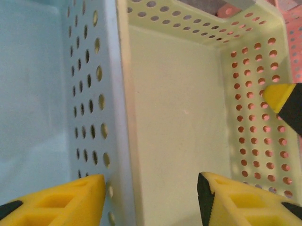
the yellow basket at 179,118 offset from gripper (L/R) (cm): right 3
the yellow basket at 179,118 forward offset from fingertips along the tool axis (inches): 5
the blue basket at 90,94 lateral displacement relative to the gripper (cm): left 4
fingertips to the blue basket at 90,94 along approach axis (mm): 34
